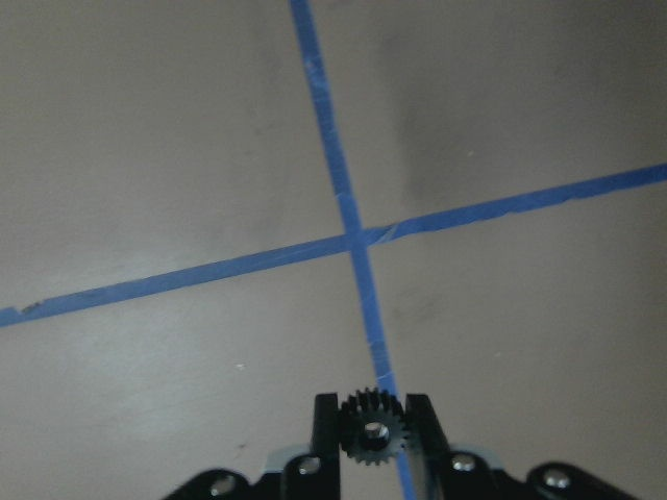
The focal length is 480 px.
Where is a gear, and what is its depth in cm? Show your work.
Pixel: (373, 431)
Edge pixels: (373, 389), (375, 463)
Size in pixels = √((375 − 373)² + (463 − 389)²) = 74 px
Actual size ≈ 2.2 cm
Depth = focal length × actual size ÷ size in pixels = 480 × 2.2 ÷ 74 = 14.3 cm
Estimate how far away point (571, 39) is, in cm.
25.1
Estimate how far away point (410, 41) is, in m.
0.25
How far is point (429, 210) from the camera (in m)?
0.27
